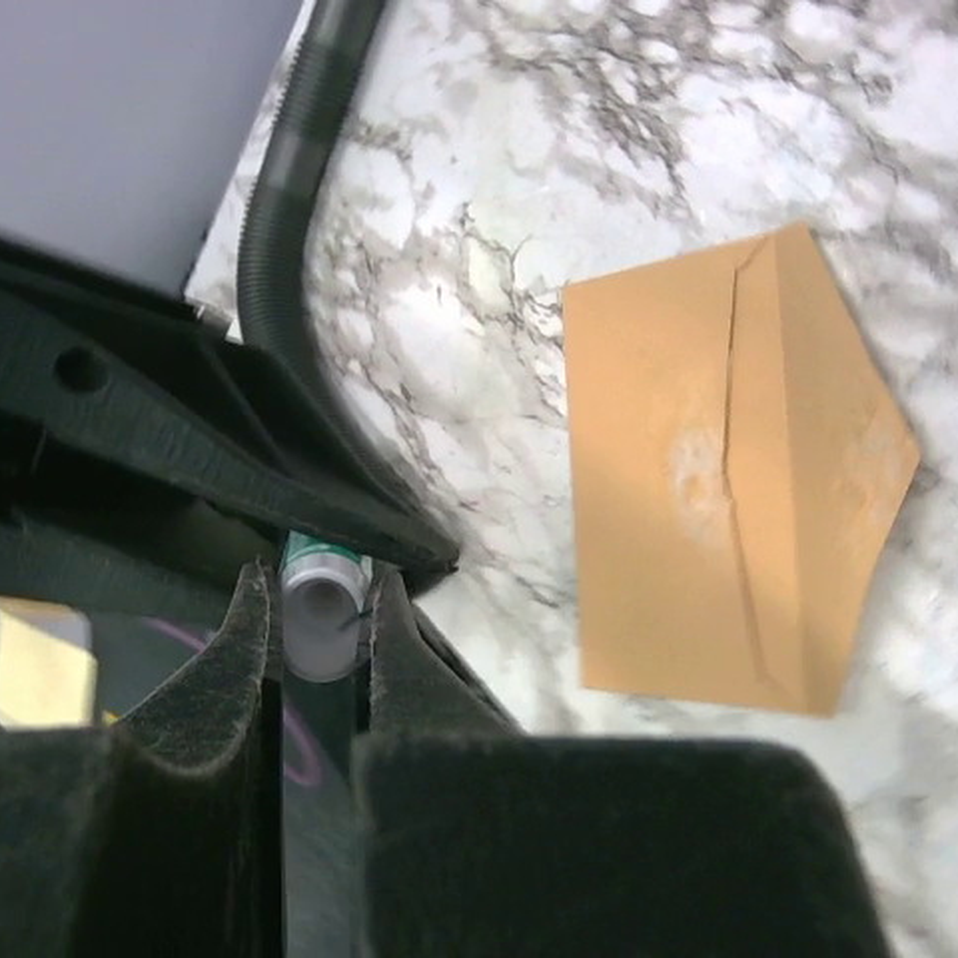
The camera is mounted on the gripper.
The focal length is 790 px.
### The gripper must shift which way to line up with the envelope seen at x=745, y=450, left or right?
Right

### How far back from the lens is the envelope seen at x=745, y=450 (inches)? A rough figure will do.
14 inches

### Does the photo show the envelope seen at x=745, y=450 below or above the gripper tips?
Above

